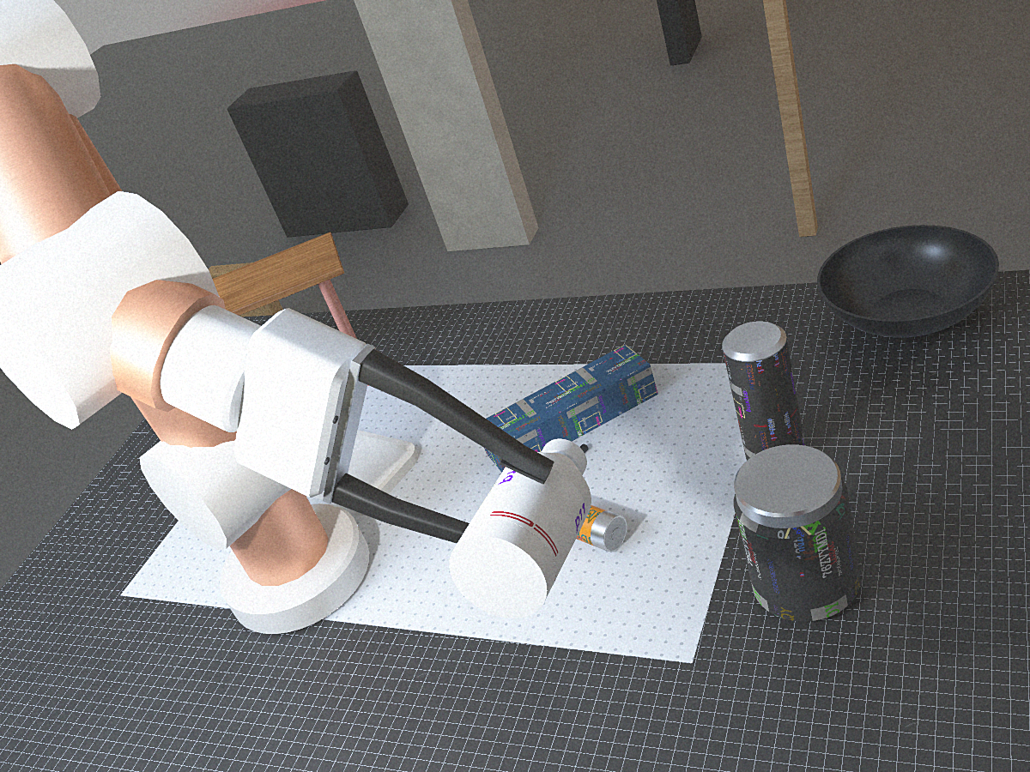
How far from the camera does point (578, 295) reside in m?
2.807

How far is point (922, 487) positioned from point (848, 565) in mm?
142

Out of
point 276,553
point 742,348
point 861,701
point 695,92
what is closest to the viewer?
point 861,701

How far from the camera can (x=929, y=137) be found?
2934 millimetres

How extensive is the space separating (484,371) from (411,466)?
15.9cm

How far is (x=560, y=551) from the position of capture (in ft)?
2.001

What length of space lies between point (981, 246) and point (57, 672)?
0.977m

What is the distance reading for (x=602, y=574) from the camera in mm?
926

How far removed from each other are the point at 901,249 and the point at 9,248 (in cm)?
84.7

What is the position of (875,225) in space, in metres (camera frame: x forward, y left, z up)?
(2.674, -0.885, 0.395)

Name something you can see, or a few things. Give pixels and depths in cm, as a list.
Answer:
- box (578, 401): 105.9 cm
- bowl (908, 280): 112.0 cm

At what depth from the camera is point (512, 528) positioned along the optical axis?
0.594 m

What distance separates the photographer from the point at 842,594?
2.662ft

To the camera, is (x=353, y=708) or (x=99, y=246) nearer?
(x=99, y=246)

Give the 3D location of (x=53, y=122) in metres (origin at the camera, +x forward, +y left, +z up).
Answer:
(0.725, 0.307, 0.176)

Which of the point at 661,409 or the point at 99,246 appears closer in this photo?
the point at 99,246

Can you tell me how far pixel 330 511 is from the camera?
1.042 metres

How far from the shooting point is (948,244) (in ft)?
3.612
